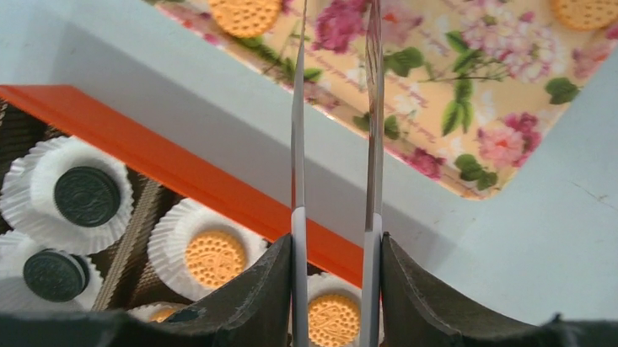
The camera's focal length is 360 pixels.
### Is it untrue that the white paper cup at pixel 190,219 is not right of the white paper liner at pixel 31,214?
Yes

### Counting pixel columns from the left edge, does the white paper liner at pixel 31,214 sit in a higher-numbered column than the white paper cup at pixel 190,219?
No

